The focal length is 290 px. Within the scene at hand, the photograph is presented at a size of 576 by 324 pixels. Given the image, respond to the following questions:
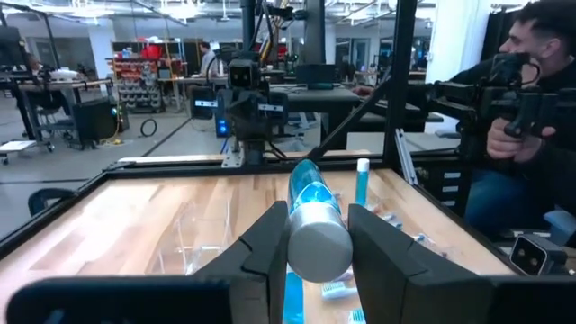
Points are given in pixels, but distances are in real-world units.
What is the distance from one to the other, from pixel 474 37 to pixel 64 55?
5.297 m

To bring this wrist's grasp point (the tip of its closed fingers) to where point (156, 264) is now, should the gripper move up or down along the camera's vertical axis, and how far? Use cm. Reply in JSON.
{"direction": "down", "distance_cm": 12.0}

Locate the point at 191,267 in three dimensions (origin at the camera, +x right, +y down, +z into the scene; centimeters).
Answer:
(-13.7, 14.1, 40.0)

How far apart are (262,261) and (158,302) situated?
0.102 ft

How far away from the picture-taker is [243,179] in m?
0.693

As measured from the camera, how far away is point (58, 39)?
4.045 m

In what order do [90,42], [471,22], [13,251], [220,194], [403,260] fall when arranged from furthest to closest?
1. [90,42]
2. [471,22]
3. [220,194]
4. [13,251]
5. [403,260]

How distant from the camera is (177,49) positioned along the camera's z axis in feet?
14.427

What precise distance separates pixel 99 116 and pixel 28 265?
383.8 centimetres

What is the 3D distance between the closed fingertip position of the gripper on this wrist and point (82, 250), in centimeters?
47.8

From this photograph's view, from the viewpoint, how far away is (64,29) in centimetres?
405.4

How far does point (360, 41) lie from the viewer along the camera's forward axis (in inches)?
161.85

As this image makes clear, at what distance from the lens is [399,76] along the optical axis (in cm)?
68.1

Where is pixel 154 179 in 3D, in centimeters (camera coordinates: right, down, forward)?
(-32.8, 3.4, 69.9)

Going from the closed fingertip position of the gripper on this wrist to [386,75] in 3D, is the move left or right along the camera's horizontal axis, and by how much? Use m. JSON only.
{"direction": "right", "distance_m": 0.218}

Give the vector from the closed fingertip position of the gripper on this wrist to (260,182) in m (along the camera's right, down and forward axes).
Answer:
(-0.080, 0.020, 0.566)

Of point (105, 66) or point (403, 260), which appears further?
point (105, 66)

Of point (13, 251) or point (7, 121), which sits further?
point (7, 121)

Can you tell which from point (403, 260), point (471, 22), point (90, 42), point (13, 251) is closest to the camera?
point (403, 260)

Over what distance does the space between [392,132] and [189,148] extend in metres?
2.662

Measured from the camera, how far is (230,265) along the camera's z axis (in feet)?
0.204

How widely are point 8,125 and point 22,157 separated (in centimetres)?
90.5

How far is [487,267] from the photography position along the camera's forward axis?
38.5 cm

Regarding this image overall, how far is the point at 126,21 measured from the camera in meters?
4.249

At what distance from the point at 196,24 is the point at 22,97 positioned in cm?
239.0

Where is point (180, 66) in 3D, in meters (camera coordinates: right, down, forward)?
(-1.676, -1.510, 4.413)
